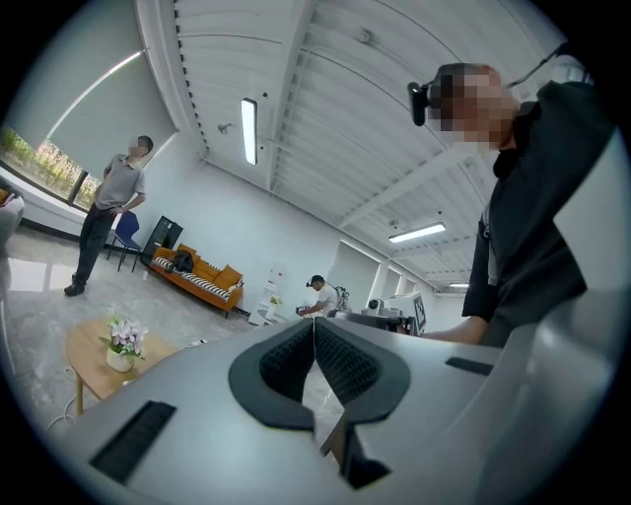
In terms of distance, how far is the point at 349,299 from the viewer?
3652 millimetres

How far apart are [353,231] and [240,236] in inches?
105.69

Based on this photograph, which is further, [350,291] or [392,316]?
[350,291]

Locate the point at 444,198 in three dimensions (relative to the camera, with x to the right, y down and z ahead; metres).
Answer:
(1.936, -0.739, 1.734)

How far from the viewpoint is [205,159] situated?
282.1cm

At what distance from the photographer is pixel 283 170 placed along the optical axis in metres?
2.677

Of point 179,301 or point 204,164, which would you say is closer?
point 179,301

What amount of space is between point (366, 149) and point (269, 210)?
2.376 metres

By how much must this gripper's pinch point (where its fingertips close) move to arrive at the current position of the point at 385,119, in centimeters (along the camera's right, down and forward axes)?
(77.0, -144.8, 110.4)

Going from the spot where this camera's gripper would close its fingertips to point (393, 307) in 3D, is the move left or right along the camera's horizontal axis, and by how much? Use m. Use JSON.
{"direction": "right", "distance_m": 0.117}

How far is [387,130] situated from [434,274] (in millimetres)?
4779

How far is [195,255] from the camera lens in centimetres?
246.5

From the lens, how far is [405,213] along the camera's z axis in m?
2.434

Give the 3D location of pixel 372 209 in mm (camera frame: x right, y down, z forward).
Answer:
(1019, -681, 2468)

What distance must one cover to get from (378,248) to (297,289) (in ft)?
7.919

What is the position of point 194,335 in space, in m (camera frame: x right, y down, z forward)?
(-1.335, 0.982, 1.247)

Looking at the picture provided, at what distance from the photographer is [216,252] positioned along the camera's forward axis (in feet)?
9.066

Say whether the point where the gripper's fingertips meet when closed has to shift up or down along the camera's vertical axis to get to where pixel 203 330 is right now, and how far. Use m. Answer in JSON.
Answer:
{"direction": "down", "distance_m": 0.977}

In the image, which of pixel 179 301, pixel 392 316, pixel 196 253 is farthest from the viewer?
pixel 196 253

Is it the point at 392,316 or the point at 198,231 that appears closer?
the point at 392,316

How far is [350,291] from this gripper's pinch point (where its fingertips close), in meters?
3.849

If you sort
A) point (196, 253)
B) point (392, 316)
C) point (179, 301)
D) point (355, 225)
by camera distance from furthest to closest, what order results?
point (355, 225), point (196, 253), point (179, 301), point (392, 316)

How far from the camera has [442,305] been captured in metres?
4.326

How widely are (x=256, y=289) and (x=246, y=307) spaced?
1.390ft

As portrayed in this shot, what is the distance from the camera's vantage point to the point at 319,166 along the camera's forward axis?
7.475 ft

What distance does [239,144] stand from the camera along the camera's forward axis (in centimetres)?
232.5

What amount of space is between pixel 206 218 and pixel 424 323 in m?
3.695
